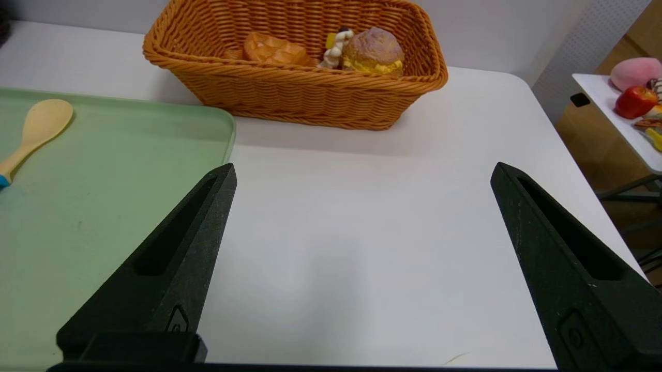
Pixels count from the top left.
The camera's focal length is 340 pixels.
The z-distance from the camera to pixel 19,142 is 33cm.
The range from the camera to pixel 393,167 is 37cm.
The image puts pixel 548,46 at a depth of 51cm.
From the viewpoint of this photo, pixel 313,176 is 35cm away.
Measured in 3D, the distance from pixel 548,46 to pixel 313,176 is 44cm.
